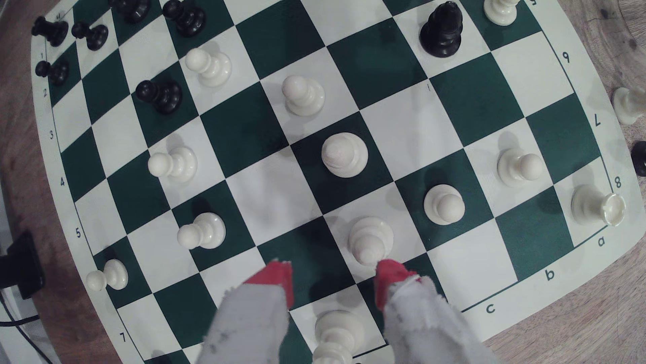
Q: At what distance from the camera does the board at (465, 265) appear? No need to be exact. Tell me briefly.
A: Roughly 188 millimetres.
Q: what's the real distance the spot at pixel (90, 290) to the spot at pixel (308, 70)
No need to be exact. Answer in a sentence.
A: That's roughly 190 millimetres.
